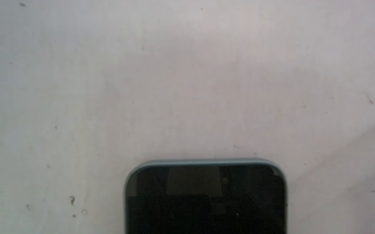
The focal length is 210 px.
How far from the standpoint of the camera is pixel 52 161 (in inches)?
3.92

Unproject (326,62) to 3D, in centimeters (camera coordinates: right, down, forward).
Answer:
(6.9, -2.5, 9.9)

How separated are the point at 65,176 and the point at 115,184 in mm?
22

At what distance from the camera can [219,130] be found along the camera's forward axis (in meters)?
0.099

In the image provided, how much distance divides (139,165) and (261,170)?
5.6 cm

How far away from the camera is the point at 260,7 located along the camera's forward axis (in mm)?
101

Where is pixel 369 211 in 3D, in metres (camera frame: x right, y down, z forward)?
(0.095, 0.046, 0.094)

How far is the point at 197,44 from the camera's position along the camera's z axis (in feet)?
0.330

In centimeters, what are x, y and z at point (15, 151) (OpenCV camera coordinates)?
(-7.4, 1.5, 10.0)

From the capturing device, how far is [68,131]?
0.329 feet

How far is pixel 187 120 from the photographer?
0.099 metres

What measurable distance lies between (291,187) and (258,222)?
0.97 inches

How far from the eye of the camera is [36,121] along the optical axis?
0.101 meters

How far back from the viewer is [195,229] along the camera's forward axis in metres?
0.088

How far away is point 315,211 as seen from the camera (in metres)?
0.095

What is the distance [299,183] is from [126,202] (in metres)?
0.082

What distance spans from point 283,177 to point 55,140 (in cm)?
10.3

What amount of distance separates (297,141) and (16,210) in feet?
0.436
